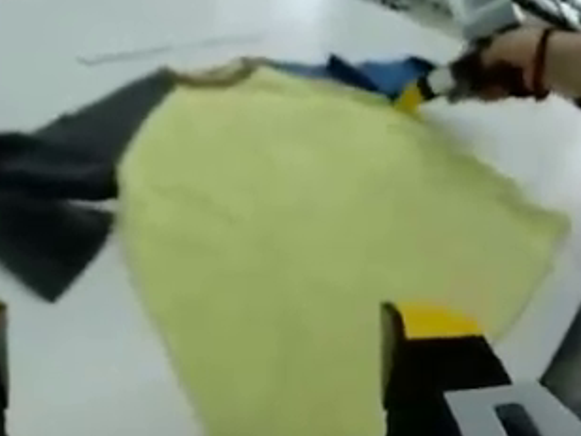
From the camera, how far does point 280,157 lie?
0.35m

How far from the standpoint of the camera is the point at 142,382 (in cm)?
18.6

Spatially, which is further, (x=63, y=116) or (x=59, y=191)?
(x=63, y=116)

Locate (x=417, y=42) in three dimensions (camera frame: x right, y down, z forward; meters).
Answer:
(0.260, -0.315, 0.692)

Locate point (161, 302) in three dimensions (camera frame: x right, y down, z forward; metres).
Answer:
(-0.073, 0.052, 0.224)

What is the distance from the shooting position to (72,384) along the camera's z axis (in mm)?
174

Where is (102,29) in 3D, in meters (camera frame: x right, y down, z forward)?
(-0.287, -0.293, 0.526)

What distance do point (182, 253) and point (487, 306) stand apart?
218 mm

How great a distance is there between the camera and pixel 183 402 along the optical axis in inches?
7.25

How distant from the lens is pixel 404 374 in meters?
0.10

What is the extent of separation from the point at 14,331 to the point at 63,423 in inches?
2.55

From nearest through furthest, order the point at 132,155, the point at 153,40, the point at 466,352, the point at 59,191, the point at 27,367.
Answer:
the point at 466,352 < the point at 27,367 < the point at 59,191 < the point at 132,155 < the point at 153,40

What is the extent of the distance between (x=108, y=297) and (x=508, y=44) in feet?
1.27

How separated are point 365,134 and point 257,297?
22.1cm

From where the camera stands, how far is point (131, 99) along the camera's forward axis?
1.222ft

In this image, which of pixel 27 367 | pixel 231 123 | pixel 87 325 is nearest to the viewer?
pixel 27 367

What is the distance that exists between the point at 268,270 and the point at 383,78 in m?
0.36

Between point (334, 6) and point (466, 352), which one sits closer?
point (466, 352)

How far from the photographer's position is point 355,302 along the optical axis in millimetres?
251

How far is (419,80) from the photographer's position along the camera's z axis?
407mm

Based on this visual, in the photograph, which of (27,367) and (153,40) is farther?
(153,40)

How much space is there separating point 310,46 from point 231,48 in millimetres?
126

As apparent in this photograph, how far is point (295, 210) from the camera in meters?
0.30
